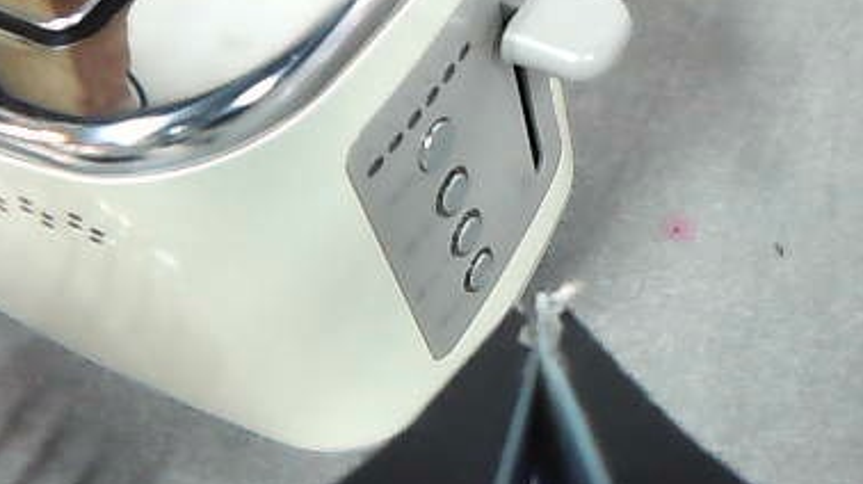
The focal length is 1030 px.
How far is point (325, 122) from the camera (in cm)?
21.5
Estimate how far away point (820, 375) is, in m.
0.340
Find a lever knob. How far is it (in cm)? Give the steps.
Location: (567, 26)
Edge pixels: (515, 11), (622, 52)
Span in the image = √((622 - 515)² + (52 - 11)²) = 115 px
True span ≈ 3.0 cm
Depth = focal length · true span / span in the image = 1030 · 3.0 / 115 = 26.9 cm
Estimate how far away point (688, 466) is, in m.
0.091
